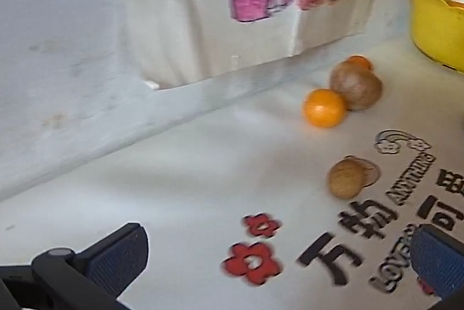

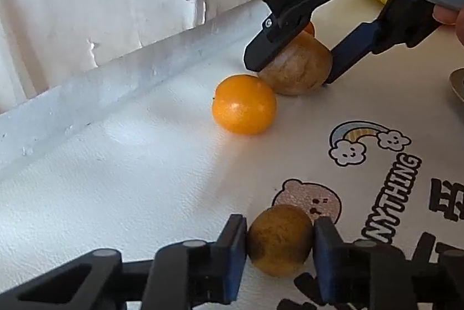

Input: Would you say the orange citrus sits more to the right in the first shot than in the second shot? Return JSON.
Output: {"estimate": "yes"}
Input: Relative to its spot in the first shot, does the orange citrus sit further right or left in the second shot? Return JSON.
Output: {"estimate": "left"}
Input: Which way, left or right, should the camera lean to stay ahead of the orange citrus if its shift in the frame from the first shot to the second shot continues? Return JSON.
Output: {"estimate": "left"}
